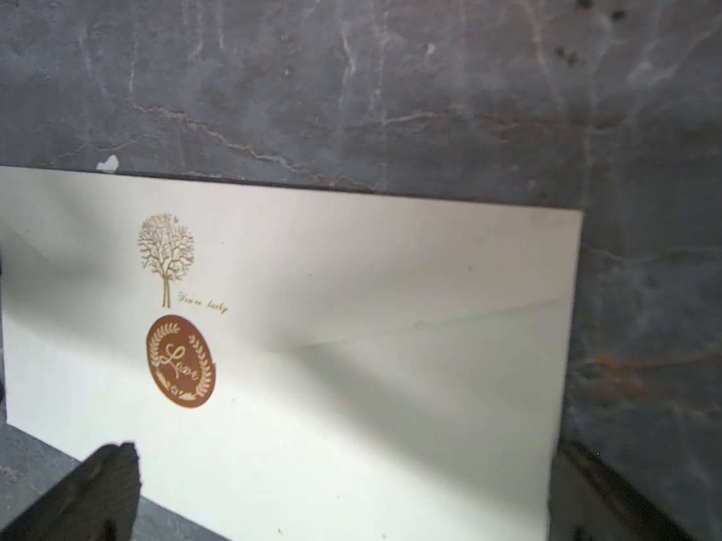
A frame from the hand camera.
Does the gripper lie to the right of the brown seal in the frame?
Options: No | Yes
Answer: Yes
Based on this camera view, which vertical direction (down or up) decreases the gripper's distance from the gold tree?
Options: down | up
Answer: up
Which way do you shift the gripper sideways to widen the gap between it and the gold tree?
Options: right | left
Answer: right
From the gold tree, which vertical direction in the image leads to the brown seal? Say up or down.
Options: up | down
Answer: down
